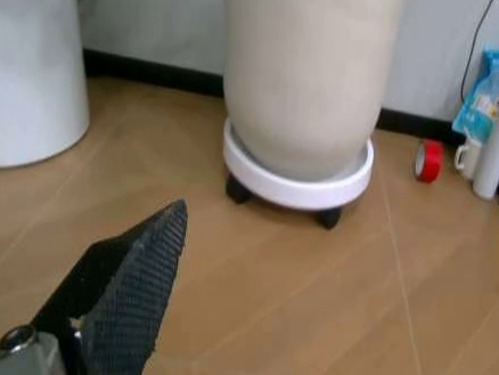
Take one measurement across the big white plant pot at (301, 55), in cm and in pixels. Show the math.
Actual size ≈ 35.3 cm
Edges: (227, 55), (390, 55)
Apparent size = 390 - 227 = 163 px
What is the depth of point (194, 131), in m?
1.15
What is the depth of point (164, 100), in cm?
125.0
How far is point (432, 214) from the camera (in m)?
1.04
